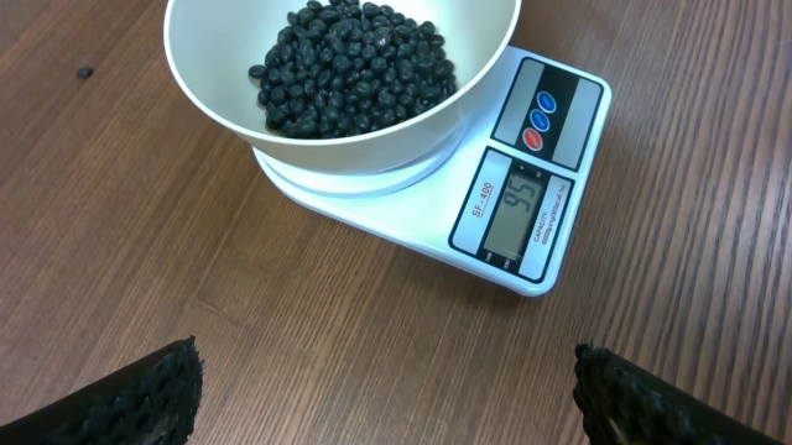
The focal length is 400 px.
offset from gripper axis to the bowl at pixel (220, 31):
left: 3.8 inches / up: 2.8 inches
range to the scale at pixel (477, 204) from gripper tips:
5.9 inches
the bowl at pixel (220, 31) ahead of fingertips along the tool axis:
6.9 inches
